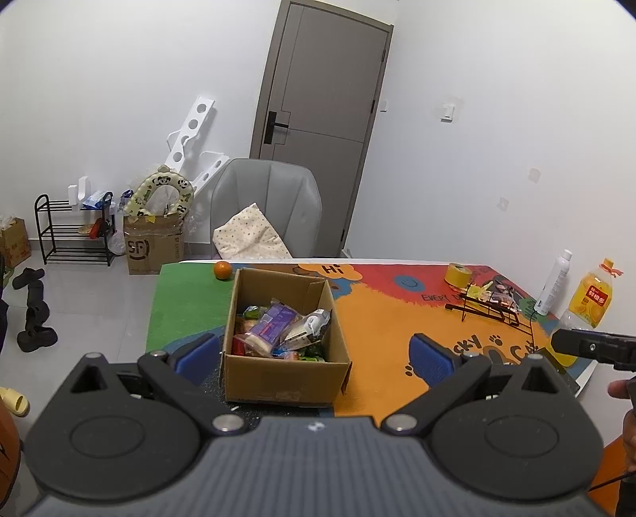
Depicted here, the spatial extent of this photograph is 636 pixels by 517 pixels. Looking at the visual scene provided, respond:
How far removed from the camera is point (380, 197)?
6.644 feet

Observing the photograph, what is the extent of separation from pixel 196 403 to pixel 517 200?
51.58 inches

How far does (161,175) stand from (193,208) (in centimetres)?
46.8

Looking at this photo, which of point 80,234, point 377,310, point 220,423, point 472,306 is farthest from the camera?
point 80,234

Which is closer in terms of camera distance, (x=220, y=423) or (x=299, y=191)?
(x=220, y=423)

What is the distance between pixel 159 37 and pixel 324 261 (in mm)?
1905

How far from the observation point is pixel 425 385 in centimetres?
46.4

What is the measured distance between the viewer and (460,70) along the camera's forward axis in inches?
47.32

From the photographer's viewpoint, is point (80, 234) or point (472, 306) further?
point (80, 234)

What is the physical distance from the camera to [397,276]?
32.65 inches

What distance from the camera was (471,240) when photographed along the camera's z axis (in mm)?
1258

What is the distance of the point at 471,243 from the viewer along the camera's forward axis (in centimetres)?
125.8

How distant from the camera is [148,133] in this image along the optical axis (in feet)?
5.36

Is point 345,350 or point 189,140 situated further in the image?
point 189,140

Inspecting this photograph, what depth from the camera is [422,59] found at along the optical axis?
58.05 inches

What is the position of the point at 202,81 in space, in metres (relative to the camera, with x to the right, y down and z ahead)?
(-0.751, -1.227, 1.594)

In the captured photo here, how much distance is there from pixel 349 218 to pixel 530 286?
169.0 cm

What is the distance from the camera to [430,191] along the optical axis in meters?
1.53

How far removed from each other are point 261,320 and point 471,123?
4.550 feet

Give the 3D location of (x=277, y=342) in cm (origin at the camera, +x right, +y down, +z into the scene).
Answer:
(-5.5, 11.2, 42.4)

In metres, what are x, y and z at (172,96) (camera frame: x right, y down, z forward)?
(-0.946, -1.128, 1.572)

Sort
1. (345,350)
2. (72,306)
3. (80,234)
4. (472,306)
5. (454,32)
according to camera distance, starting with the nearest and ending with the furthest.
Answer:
(345,350), (472,306), (454,32), (72,306), (80,234)

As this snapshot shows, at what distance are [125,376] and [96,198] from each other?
6.935ft
